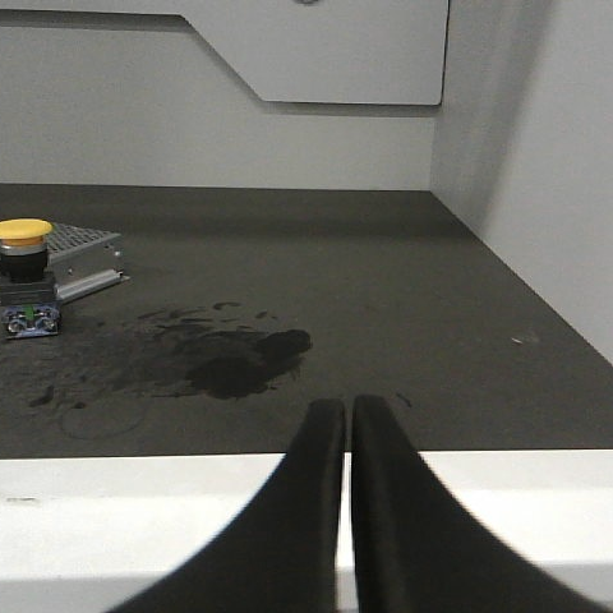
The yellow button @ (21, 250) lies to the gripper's left.
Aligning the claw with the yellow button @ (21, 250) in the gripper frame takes 211 mm left and 57 mm down.
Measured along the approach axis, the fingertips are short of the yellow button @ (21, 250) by 298 mm.
